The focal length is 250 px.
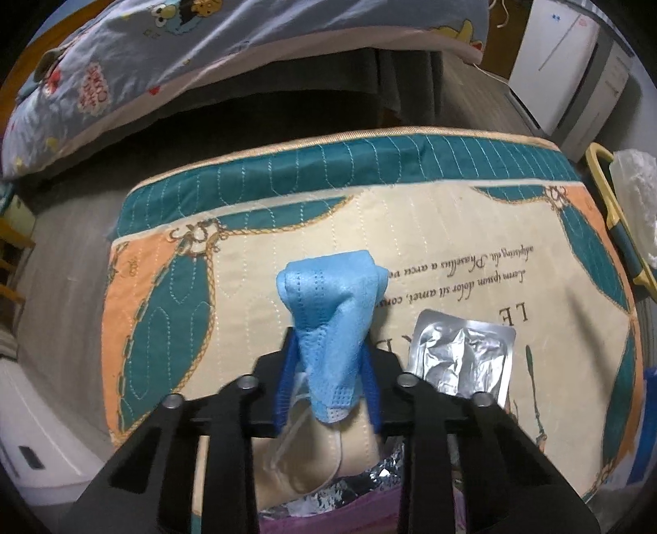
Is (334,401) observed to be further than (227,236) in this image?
No

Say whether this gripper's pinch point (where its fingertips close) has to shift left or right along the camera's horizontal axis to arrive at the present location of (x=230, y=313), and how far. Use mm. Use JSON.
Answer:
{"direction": "left", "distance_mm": 58}

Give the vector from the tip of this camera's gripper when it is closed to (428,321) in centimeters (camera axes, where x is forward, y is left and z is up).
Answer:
(0.3, -5.6, 0.7)

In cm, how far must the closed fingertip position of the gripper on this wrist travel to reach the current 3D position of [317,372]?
2.8

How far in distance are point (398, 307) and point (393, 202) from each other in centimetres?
7.3

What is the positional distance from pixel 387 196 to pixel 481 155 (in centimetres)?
11.3

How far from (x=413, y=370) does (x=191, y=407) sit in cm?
10.7

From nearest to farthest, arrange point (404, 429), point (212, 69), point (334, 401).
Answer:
point (404, 429) < point (334, 401) < point (212, 69)

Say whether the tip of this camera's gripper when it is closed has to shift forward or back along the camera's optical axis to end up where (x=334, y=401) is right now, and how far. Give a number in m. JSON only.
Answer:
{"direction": "back", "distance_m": 0.030}

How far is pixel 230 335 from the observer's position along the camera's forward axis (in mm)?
135

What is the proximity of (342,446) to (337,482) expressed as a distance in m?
0.021

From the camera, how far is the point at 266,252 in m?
0.155

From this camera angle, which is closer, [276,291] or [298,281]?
[298,281]

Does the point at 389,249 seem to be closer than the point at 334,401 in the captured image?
No

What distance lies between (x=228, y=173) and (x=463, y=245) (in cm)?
17.5

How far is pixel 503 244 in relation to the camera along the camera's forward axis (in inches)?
5.93

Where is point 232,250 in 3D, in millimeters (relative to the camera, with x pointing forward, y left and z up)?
(156, 63, 14)

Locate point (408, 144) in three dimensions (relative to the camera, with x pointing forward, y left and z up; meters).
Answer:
(0.178, -0.064, 0.102)

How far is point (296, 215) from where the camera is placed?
0.164 meters

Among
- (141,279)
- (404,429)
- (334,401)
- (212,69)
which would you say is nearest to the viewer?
(404,429)

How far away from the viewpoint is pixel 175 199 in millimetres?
167

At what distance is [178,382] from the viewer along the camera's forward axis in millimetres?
123

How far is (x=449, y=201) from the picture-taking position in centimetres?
16.5

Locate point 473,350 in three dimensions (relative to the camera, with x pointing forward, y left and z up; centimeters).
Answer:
(12.2, -8.2, -4.5)

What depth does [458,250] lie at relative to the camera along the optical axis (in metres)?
0.150

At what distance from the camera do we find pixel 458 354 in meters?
0.122

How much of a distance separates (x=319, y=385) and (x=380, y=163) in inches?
6.02
